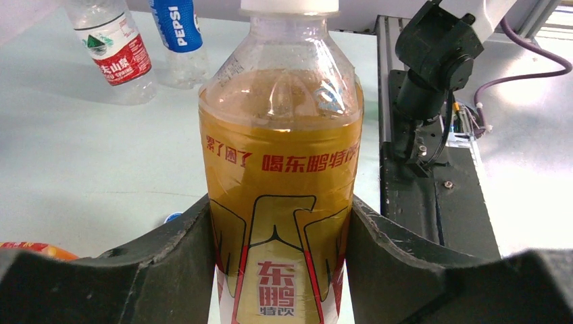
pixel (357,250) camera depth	11.5 cm
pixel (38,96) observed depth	45.7 cm
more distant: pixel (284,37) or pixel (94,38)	pixel (94,38)
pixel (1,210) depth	33.2 cm
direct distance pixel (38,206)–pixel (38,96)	22.5 cm
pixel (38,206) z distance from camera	33.6 cm
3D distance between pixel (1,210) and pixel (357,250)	42.0 cm
